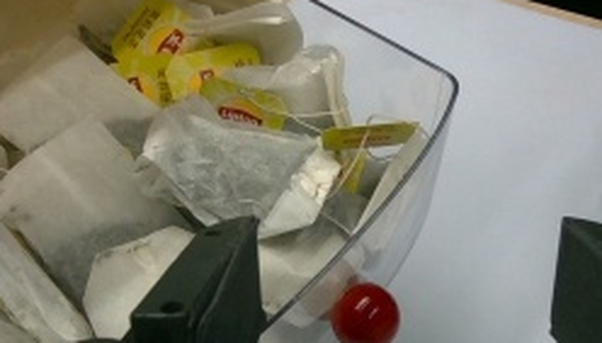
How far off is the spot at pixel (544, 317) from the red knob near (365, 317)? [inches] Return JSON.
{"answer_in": 6.4}

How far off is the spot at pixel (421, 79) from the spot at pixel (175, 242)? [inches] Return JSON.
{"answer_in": 3.4}

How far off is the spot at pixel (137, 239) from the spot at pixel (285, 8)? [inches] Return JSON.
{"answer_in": 3.2}

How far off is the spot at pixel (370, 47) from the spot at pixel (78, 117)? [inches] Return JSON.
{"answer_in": 3.7}

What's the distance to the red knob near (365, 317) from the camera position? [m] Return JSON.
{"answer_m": 0.124}

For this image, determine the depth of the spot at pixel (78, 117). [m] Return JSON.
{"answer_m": 0.176}

